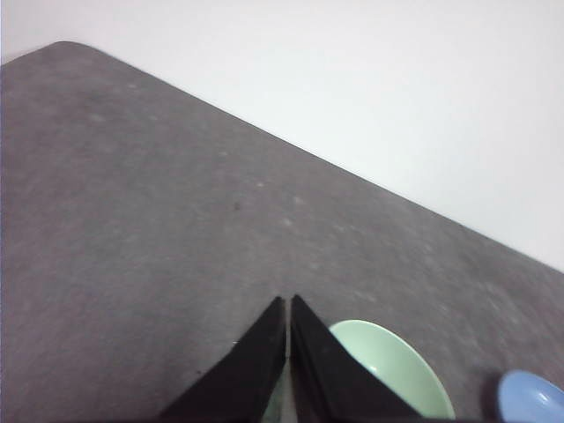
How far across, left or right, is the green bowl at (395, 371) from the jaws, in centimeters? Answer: 10.2 cm right
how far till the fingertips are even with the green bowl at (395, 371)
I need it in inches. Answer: 8.1 in
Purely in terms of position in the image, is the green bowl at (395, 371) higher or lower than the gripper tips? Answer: lower
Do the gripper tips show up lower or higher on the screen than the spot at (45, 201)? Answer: lower
